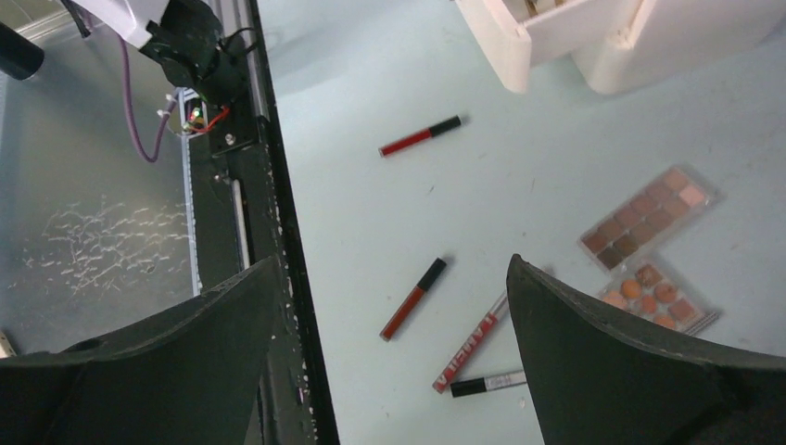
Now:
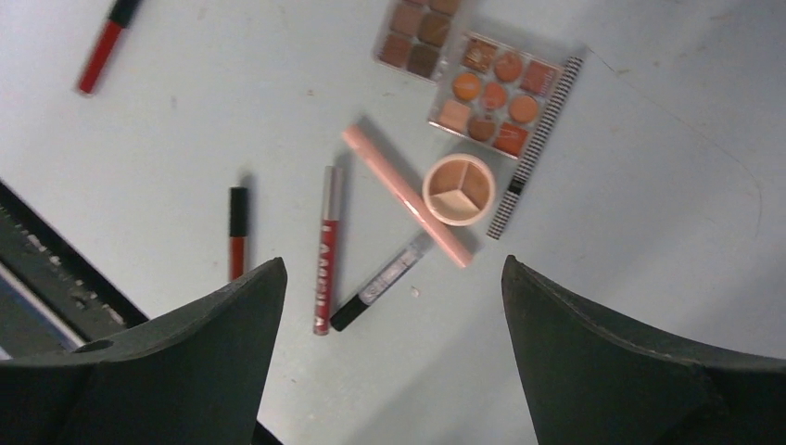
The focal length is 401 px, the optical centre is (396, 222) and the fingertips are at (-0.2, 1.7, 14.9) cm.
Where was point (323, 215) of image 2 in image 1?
[491, 311]
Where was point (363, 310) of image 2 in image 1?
[480, 392]
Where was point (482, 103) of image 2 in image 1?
[637, 304]
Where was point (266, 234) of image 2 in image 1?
[439, 299]
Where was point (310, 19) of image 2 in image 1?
[549, 196]
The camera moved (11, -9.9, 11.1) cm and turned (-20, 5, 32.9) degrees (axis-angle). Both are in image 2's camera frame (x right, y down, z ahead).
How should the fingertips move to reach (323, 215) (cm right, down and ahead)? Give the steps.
In image 1: (491, 311)
Lens distortion: small
Corrected for the turn = (491, 311) rotated by (20, -5, -32.9) degrees = (450, 121)
Parallax in x = 450 - 323 = 127 px
Pixels from centre = 450 - 396 = 54 px
Depth = (focal length × move right - pixels from centre × move ahead) / parallax = (401 × 11 - 54 × 11.1) / 127 = (4411 - 599.4) / 127 = 3811.6 / 127 = 30.0 cm
Right of the camera = (x - centre x) × depth / focal length = (323 - 396) × 30.0 / 401 = -5.5 cm
Down from the camera = (y - centre y) × depth / focal length = (215 - 222) × 30.0 / 401 = -0.5 cm
Offset = (right, down, depth) - fingertips = (-5.5, -0.5, 30.0) - (-0.2, 1.7, 14.9) = (-5.3, -2.2, 15.1) cm
Would closing now pinch that exact spot? no
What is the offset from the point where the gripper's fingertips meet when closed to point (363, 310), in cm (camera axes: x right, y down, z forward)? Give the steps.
In image 1: (480, 392)
Lens distortion: small
Corrected for the turn = (480, 392) rotated by (20, -5, -32.9) degrees = (477, 192)
Parallax in y = 192 - 310 = -118 px
Pixels from centre = 192 - 222 = -30 px
Depth = (focal length × move down - pixels from centre × move ahead) / parallax = (401 × (-9.9) - (-30) × 11.1) / (-118) = (-3969.9 - (-333)) / (-118) = -3636.9 / (-118) = 30.8 cm
Right of the camera = (x - centre x) × depth / focal length = (363 - 396) × 30.8 / 401 = -2.5 cm
Down from the camera = (y - centre y) × depth / focal length = (310 - 222) × 30.8 / 401 = 6.8 cm
Offset = (right, down, depth) - fingertips = (-2.5, 6.8, 30.8) - (-0.2, 1.7, 14.9) = (-2.3, 5.1, 15.9) cm
Would closing now pinch that exact spot? no
